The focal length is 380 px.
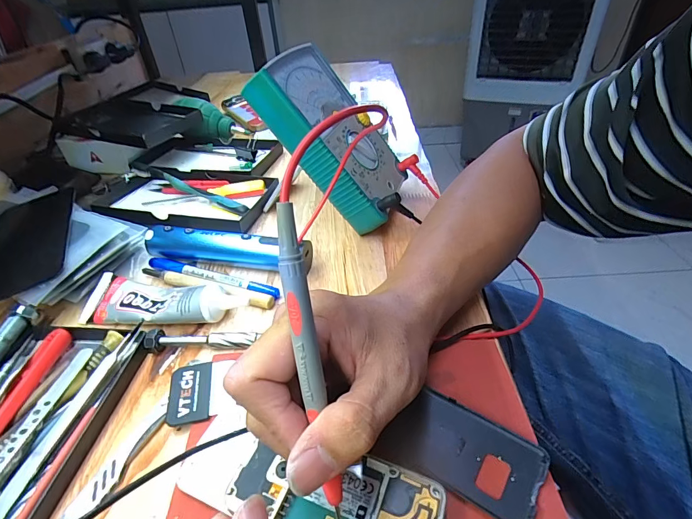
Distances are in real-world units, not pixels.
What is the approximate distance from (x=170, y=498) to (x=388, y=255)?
0.238 meters

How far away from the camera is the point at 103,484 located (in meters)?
0.206

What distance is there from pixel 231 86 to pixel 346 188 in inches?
25.11

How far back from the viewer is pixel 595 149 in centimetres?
28.4

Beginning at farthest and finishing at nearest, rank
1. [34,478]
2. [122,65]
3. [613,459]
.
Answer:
[122,65]
[613,459]
[34,478]

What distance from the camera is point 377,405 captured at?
0.157m

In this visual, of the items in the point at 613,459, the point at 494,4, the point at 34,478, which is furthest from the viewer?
the point at 494,4

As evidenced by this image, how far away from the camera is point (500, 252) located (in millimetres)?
293

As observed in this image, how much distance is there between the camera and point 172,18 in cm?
157.4

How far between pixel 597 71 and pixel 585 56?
205 millimetres

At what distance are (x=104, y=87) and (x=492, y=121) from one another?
4.970 feet

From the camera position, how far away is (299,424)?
15.4 cm

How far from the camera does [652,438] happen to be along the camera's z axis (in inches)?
14.55

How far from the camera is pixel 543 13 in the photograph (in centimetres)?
148.7

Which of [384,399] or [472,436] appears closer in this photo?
[384,399]

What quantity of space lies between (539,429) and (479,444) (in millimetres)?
271

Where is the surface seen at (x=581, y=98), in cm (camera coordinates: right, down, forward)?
(18.8, -12.8, 30.5)

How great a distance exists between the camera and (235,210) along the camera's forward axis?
0.407 meters

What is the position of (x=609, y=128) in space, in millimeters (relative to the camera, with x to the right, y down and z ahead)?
(186, -93, 271)

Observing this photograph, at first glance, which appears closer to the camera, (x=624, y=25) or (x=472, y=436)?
(x=472, y=436)

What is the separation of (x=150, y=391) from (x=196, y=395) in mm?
41

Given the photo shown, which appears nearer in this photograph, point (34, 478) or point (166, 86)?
point (34, 478)

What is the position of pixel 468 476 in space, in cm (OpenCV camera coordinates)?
(6.3, 11.2, 19.7)
